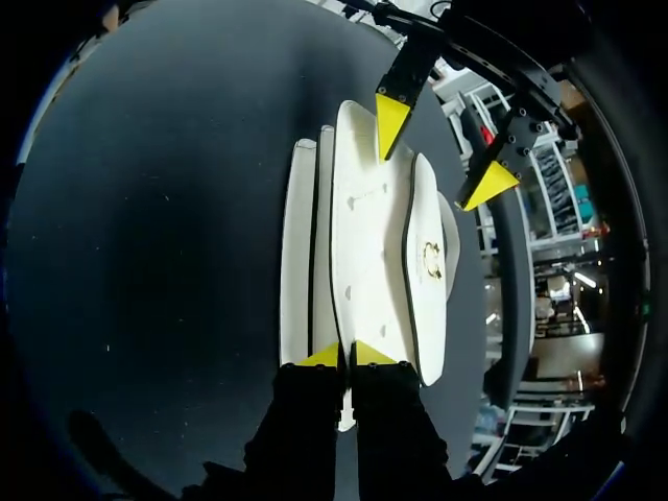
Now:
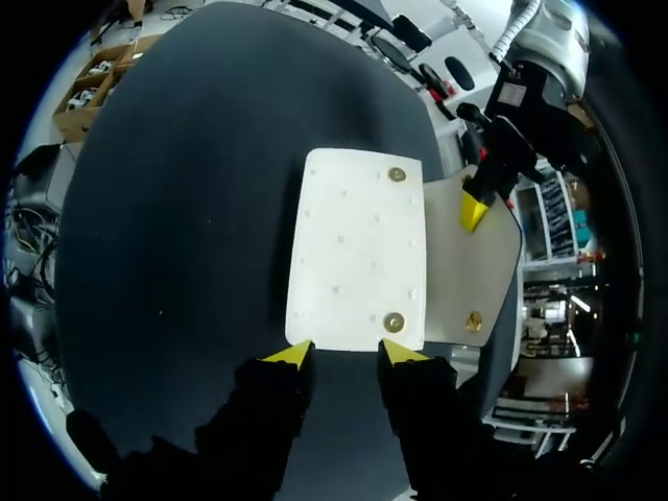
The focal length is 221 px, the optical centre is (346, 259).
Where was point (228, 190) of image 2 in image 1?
[195, 151]
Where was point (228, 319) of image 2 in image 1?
[205, 352]
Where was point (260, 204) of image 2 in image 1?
[244, 167]
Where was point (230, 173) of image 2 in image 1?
[199, 130]
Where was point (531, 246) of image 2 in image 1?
[533, 226]
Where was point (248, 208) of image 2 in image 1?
[226, 173]
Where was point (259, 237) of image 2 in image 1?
[244, 215]
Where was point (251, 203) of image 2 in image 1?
[229, 166]
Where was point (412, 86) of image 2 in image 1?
hidden
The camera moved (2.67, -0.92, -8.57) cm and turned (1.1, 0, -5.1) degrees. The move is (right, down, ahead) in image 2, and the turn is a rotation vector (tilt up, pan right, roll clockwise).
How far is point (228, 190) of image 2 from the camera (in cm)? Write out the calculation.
In image 1: (195, 151)
Lens distortion: too large to triangulate
Depth ~ 20.1 cm
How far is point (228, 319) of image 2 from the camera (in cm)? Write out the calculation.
In image 1: (205, 352)
Lens distortion: too large to triangulate
Depth ~ 19.0 cm
